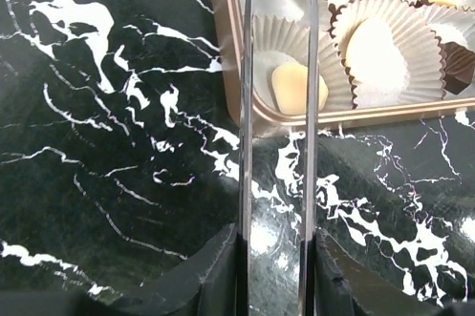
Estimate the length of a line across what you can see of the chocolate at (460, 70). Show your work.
Actual span ≈ 3.0 cm
Opposite edges: (459, 45), (462, 91)
Apparent span = √((462 − 459)² + (91 − 45)²) = 46 px
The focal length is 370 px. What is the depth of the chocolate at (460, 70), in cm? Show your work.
Depth = focal length × actual span / apparent span = 370 × 3.0 / 46 = 24.1 cm
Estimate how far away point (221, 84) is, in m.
0.222
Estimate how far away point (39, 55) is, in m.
0.197
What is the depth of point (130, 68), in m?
0.209
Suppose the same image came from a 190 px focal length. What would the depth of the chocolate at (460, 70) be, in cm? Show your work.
Depth = focal length × actual span / apparent span = 190 × 3.0 / 46 = 12.4 cm
